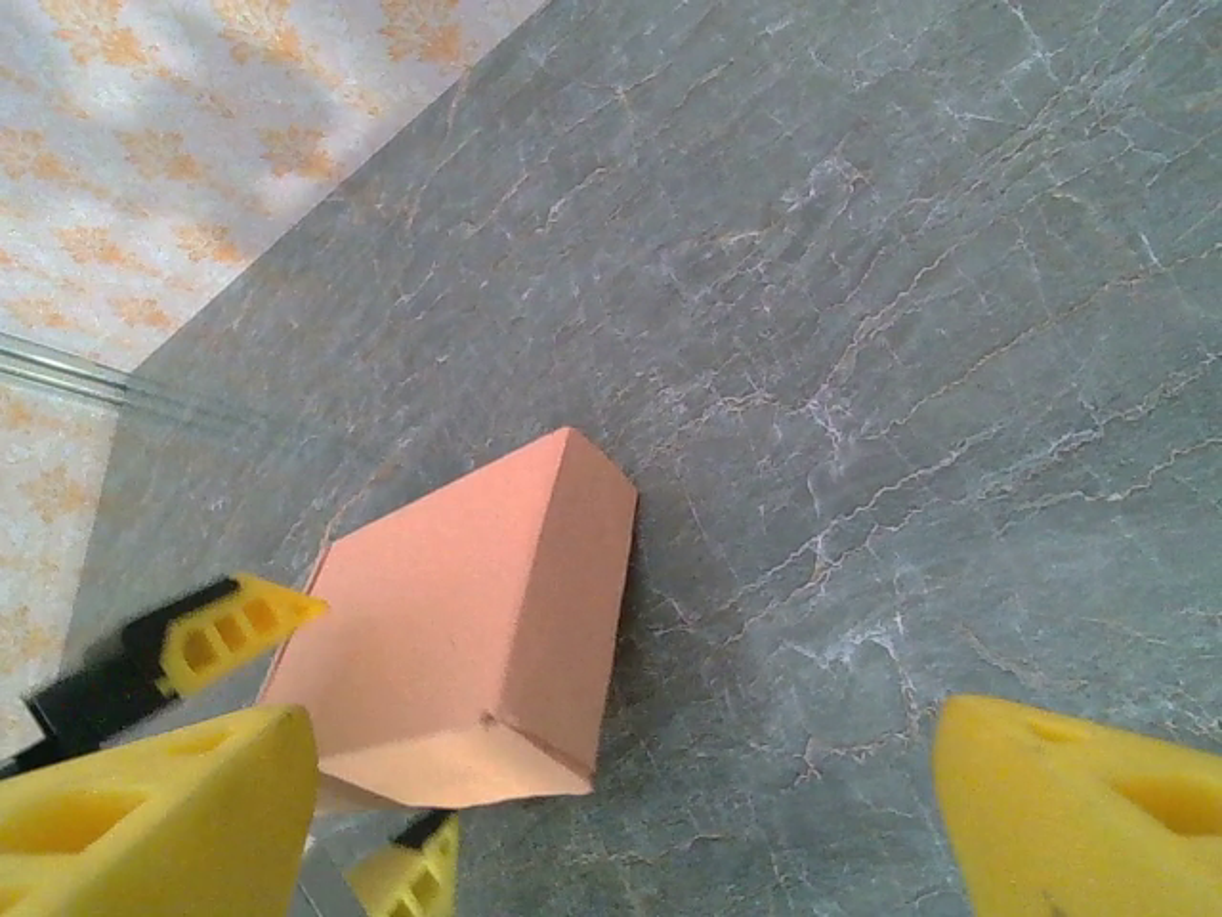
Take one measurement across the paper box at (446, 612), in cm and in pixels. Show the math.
Actual span ≈ 11.1 cm
Edges: (417, 805), (467, 476)
Apparent span = √((467 - 417)² + (805 - 476)²) = 333 px
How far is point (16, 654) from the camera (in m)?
0.673
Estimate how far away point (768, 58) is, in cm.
29.1
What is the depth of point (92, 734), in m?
0.200
